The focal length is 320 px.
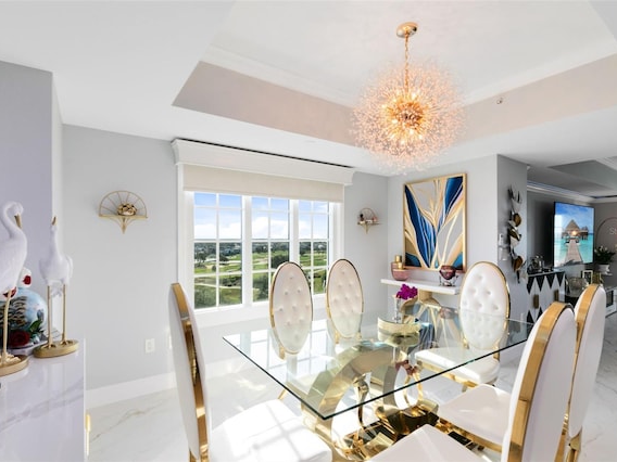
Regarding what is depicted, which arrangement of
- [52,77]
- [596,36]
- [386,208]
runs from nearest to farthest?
[52,77], [596,36], [386,208]

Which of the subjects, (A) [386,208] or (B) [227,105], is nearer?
(B) [227,105]

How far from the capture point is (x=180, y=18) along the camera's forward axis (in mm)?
1340

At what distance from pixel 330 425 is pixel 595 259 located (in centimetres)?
830

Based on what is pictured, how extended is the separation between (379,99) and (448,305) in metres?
2.76

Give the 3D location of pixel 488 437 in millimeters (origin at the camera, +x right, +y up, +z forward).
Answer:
(840, -970, 1508)

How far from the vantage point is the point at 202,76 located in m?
2.23

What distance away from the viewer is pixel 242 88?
2.39 m

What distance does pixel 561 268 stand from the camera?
604 cm

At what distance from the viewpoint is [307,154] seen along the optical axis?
3415 millimetres

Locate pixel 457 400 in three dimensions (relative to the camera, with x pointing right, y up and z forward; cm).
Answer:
(81, -92, 174)

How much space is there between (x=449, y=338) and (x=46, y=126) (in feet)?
9.24

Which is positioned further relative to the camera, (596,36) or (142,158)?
(142,158)

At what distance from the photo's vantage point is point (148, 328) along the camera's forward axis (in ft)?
9.30

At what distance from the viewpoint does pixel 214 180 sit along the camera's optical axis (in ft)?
10.2

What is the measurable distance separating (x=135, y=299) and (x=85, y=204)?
91 centimetres

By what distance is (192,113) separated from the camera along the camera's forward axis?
2290 mm

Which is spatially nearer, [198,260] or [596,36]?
[596,36]

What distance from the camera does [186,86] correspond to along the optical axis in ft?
7.19

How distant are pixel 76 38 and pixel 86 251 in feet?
5.67

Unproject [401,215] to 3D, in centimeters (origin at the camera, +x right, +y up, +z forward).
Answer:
(127, 22, 440)

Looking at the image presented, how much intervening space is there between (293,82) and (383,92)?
92 cm

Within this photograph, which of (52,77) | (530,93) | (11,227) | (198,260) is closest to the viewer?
(11,227)
